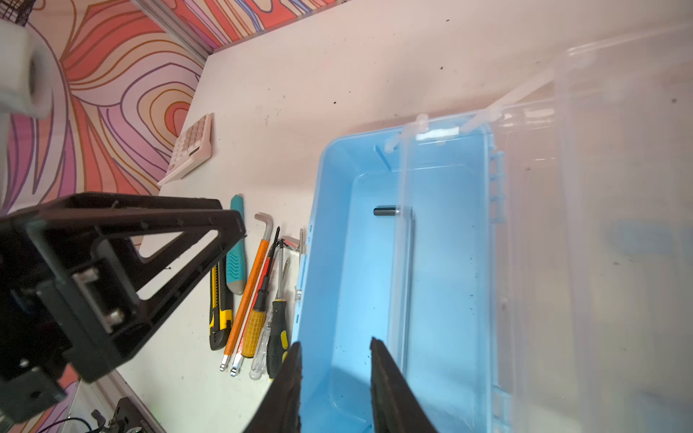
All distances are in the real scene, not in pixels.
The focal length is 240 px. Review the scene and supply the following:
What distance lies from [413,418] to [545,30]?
0.359 meters

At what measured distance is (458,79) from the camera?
0.284m

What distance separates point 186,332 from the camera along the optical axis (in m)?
0.406

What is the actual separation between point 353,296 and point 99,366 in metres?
0.214

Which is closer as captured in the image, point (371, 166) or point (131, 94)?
point (371, 166)

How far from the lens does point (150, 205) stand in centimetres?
15.9

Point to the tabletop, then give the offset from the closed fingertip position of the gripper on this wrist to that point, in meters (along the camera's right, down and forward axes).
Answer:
(338, 75), offset (0.009, -0.260, 0.292)

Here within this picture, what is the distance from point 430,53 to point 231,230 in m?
0.324

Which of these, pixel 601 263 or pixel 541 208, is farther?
pixel 541 208

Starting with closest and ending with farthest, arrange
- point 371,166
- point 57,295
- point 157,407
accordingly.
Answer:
point 57,295 < point 371,166 < point 157,407

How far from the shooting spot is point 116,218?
104mm

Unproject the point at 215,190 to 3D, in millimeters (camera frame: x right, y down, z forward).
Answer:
(-227, -46, 469)

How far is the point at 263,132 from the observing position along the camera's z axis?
44.2cm

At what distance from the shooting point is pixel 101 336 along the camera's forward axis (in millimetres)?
101

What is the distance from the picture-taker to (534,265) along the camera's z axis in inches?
8.10

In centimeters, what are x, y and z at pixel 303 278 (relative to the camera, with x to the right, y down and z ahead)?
(-2.9, 5.6, 23.4)

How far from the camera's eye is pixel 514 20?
0.888 feet

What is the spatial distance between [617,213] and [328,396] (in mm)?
299
